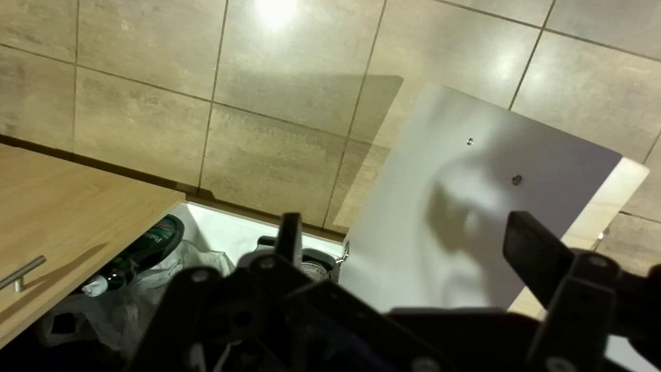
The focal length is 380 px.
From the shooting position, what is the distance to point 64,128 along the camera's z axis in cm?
100.4

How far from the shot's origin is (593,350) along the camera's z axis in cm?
7.4

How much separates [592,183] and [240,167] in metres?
0.89

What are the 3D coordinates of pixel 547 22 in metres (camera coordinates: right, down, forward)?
(0.477, -0.365, 0.844)

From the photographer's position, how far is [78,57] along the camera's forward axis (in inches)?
37.11

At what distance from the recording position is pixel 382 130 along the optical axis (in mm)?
948

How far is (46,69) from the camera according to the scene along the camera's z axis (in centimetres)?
95.8

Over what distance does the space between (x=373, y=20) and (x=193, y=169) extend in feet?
1.94

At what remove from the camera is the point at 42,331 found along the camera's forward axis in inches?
28.14

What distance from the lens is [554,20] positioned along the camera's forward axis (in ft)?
2.76

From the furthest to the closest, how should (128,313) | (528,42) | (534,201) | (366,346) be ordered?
(528,42), (128,313), (534,201), (366,346)

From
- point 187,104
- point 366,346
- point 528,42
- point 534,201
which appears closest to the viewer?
point 366,346

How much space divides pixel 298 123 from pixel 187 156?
0.31m

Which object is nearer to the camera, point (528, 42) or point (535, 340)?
point (535, 340)

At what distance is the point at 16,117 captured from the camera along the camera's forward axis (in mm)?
1003

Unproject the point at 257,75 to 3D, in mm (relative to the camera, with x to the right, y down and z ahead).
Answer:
(-184, -272, 925)

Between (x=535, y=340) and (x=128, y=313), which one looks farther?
(x=128, y=313)

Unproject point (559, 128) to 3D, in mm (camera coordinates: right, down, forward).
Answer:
(545, -141, 914)

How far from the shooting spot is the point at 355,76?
910 mm

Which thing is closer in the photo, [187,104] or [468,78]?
[468,78]

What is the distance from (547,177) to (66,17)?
1.10 metres

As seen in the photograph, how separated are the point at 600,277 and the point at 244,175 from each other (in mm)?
958

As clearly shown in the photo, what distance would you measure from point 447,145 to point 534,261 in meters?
0.35
